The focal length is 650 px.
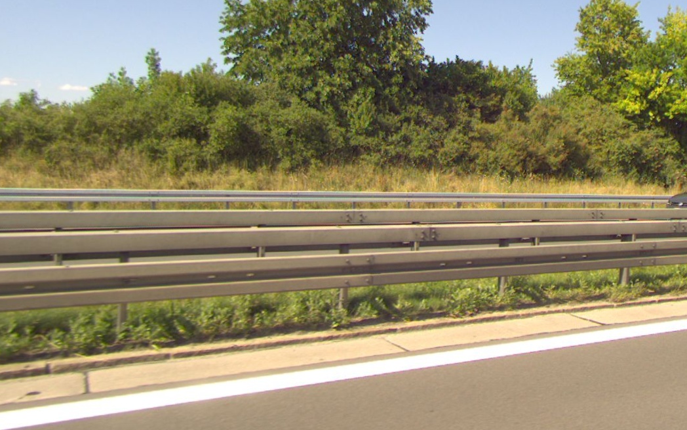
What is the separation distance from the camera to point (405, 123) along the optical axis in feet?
94.8

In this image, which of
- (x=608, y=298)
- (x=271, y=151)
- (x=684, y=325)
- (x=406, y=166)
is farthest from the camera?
(x=406, y=166)

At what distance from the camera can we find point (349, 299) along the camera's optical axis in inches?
263

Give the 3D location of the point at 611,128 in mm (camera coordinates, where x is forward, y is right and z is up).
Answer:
(32831, 14290, 4425)

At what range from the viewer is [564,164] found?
3112cm

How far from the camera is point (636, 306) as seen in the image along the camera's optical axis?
23.5 feet

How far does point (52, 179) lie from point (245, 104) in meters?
7.40

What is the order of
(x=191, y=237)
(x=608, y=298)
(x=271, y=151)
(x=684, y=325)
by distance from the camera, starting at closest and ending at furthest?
(x=191, y=237)
(x=684, y=325)
(x=608, y=298)
(x=271, y=151)

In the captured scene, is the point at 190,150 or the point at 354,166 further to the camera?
the point at 354,166

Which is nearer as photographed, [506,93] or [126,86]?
[126,86]

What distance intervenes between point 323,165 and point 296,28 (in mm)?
6448

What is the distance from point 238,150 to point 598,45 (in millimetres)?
23678

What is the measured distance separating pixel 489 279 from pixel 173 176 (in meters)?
17.1

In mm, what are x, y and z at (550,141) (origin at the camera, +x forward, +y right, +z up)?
(30092, 10002, 3386)

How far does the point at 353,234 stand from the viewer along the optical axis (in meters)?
6.47

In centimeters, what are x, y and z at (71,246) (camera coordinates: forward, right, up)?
(556, -216, -23)

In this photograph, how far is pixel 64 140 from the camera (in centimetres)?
2283

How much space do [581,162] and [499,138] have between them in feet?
16.4

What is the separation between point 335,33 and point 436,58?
23.0 ft

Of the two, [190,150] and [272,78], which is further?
[272,78]

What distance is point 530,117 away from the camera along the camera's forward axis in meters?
31.3

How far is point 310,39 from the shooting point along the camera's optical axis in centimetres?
2869

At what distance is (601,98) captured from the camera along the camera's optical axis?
36.1 m
